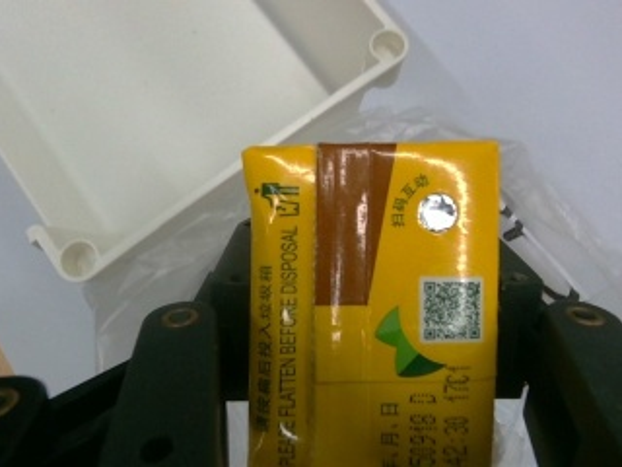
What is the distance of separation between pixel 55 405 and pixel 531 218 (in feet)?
0.800

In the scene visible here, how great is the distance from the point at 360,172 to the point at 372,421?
0.141 feet

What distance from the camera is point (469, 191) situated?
0.235 feet

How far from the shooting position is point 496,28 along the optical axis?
28.6cm

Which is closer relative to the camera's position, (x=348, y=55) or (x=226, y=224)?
(x=226, y=224)

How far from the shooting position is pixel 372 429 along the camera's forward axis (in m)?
0.072

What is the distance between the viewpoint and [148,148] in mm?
281

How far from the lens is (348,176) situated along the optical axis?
0.073 m

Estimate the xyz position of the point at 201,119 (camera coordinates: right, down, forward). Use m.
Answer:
(-0.072, -0.075, 0.282)

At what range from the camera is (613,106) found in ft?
0.891

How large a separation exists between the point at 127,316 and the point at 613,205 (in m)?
0.289

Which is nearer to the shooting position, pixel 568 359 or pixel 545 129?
pixel 568 359

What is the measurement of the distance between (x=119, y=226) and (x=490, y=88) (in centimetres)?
25.9

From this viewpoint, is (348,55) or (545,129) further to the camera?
(545,129)

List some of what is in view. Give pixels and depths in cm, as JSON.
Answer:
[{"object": "small yellow juice carton", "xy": [374, 300], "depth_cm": 7.2}]

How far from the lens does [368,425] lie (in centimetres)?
7.2

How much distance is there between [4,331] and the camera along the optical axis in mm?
266

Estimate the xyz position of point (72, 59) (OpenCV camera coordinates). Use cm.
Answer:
(-16.2, -11.9, 29.6)
